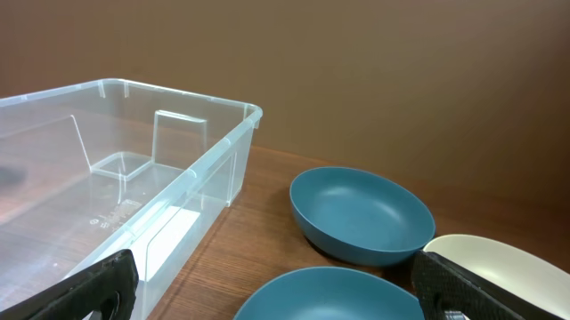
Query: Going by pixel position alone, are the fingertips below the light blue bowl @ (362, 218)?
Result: Yes.
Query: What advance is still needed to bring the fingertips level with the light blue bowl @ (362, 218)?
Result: 301 millimetres.
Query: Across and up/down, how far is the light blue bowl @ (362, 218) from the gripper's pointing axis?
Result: Right: 124 millimetres; down: 200 millimetres.
